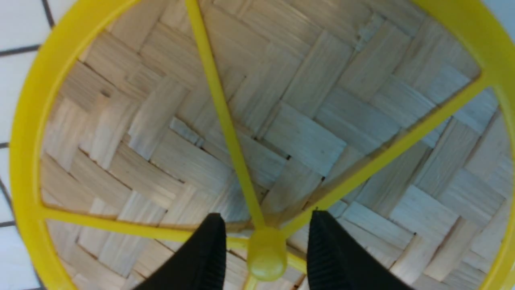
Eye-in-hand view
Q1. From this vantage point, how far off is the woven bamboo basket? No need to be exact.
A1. around 13 centimeters

